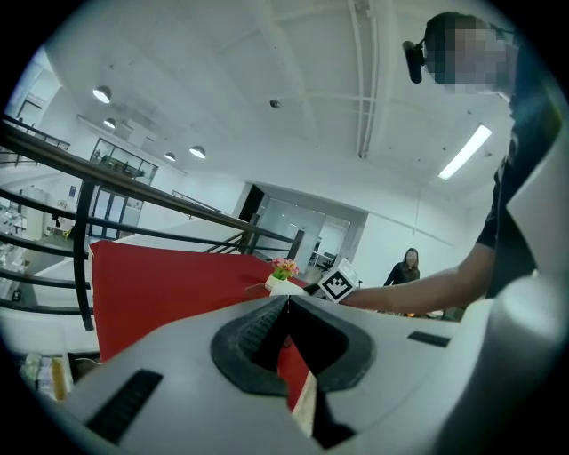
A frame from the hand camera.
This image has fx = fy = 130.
Out of the spot at (287, 139) and the spot at (396, 162), the one further from the camera is the spot at (287, 139).
Between the spot at (299, 221) and the spot at (346, 107), the greater distance from the camera belongs to the spot at (299, 221).
The spot at (299, 134) has a depth from the camera of 3.2 m.
The spot at (238, 110) has a depth from the camera of 2.8 m.
